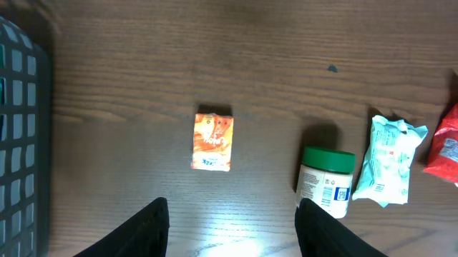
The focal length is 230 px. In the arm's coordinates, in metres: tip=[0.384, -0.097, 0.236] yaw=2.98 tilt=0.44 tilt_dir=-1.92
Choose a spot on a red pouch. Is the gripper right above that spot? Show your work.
Red pouch: pixel (442, 158)
Going straight down, the gripper lands at: (216, 149)
Offset right in the image ≈ 0.331 m
Offset up in the image ≈ -0.014 m
Image right, in the arm's axes = (cos(yaw), sin(yaw)) = (cos(2.98), sin(2.98)) = (-0.987, 0.161)
Image up, in the arm's axes = (-sin(yaw), cos(yaw)) = (-0.161, -0.987)
Move = offset right × image right + offset up × image up = 0.331 × (-0.987, 0.161) + (-0.014) × (-0.161, -0.987) = (-0.324, 0.067) m
New position = tip + move = (0.384, -0.097) + (-0.324, 0.067) = (0.060, -0.030) m
Length of the move = √((-0.324)² + 0.067²) = 0.331 m
Lined up (within 0.02 m)? 0.331 ≥ 0.02, so no
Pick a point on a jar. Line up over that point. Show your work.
Jar: pixel (328, 164)
Going straight down, the gripper lands at: (216, 149)
Offset right in the image ≈ 0.136 m
Offset up in the image ≈ -0.014 m
Image right, in the arm's axes = (cos(yaw), sin(yaw)) = (cos(2.98), sin(2.98)) = (-0.987, 0.161)
Image up, in the arm's axes = (-sin(yaw), cos(yaw)) = (-0.161, -0.987)
Move = offset right × image right + offset up × image up = 0.136 × (-0.987, 0.161) + (-0.014) × (-0.161, -0.987) = (-0.132, 0.036) m
New position = tip + move = (0.384, -0.097) + (-0.132, 0.036) = (0.252, -0.061) m
Length of the move = √((-0.132)² + 0.036²) = 0.137 m
Lined up already (within 0.02 m)? 0.137 ≥ 0.02, so no
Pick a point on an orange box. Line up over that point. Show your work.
Orange box: pixel (213, 126)
Going straight down, the gripper lands at: (216, 149)
Offset right in the image ≈ -0.004 m
Offset up in the image ≈ 0.032 m
Image right, in the arm's axes = (cos(yaw), sin(yaw)) = (cos(2.98), sin(2.98)) = (-0.987, 0.161)
Image up, in the arm's axes = (-sin(yaw), cos(yaw)) = (-0.161, -0.987)
Move = offset right × image right + offset up × image up = -0.004 × (-0.987, 0.161) + 0.032 × (-0.161, -0.987) = (-0.001, -0.032) m
New position = tip + move = (0.384, -0.097) + (-0.001, -0.032) = (0.383, -0.129) m
Length of the move = √((-0.001)² + (-0.032)²) = 0.032 m
Lined up already (within 0.02 m)? 0.032 ≥ 0.02, so no
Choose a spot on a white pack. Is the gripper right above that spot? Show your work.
White pack: pixel (396, 138)
Going straight down, the gripper lands at: (216, 149)
Offset right in the image ≈ 0.254 m
Offset up in the image ≈ 0.016 m
Image right, in the arm's axes = (cos(yaw), sin(yaw)) = (cos(2.98), sin(2.98)) = (-0.987, 0.161)
Image up, in the arm's axes = (-sin(yaw), cos(yaw)) = (-0.161, -0.987)
Move = offset right × image right + offset up × image up = 0.254 × (-0.987, 0.161) + 0.016 × (-0.161, -0.987) = (-0.253, 0.025) m
New position = tip + move = (0.384, -0.097) + (-0.253, 0.025) = (0.131, -0.072) m
Length of the move = √((-0.253)² + 0.025²) = 0.254 m
Lined up (within 0.02 m)? 0.254 ≥ 0.02, so no
